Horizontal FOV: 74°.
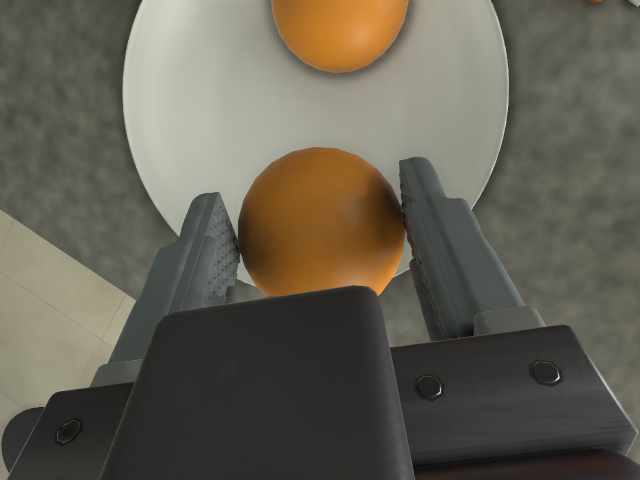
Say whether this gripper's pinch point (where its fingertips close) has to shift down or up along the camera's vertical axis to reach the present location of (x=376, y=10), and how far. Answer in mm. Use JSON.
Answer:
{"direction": "up", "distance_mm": 89}

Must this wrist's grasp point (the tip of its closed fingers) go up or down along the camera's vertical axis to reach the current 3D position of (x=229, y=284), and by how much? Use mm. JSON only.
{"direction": "down", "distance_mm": 27}

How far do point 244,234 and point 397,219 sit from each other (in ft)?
0.18

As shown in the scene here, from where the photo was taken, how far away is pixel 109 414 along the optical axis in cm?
7.3

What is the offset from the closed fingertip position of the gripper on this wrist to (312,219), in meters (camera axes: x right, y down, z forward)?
(0.000, 0.005, -0.021)

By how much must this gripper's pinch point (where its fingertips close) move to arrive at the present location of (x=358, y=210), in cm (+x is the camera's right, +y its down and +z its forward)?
(1.5, 0.2, -1.8)

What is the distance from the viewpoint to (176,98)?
0.765 feet

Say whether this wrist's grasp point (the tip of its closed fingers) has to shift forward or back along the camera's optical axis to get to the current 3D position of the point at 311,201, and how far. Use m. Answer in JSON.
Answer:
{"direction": "back", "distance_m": 0.020}

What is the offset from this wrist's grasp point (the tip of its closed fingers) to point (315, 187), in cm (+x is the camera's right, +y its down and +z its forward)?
(0.1, -0.5, -1.8)

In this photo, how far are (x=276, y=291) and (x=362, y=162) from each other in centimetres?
5.6

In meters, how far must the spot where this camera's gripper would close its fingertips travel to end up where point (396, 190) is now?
0.09

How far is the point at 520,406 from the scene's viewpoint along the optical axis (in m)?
0.06

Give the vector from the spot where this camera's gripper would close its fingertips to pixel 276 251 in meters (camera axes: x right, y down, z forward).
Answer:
(-0.013, 0.016, -0.016)

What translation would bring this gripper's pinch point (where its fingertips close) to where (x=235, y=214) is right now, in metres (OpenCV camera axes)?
(-0.047, -0.003, 0.087)

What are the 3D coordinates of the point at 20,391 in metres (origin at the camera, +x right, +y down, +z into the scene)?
(-1.046, 0.529, 1.470)

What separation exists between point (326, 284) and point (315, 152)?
4.8 centimetres

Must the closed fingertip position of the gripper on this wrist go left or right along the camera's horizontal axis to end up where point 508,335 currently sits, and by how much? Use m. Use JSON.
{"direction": "right", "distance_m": 0.034}

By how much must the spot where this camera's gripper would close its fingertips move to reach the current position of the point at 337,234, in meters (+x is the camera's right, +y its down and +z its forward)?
(0.008, 0.010, -0.021)

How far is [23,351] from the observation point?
4.689ft

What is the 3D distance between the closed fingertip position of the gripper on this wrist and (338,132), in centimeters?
8.6
